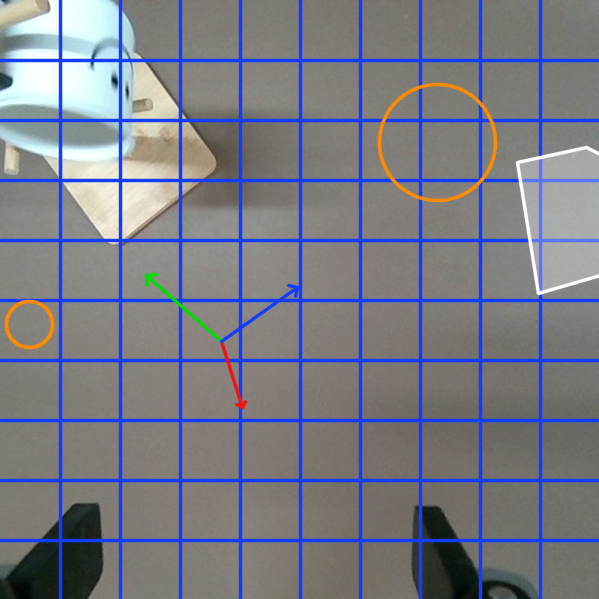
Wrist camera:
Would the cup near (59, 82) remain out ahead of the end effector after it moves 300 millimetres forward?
no

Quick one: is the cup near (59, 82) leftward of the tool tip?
yes

